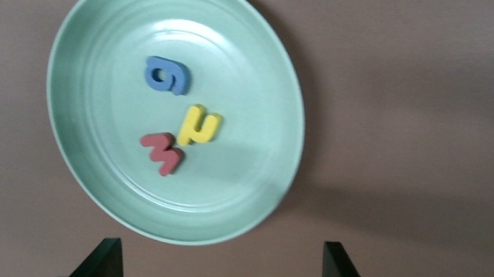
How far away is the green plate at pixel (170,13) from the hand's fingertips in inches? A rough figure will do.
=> 7 inches
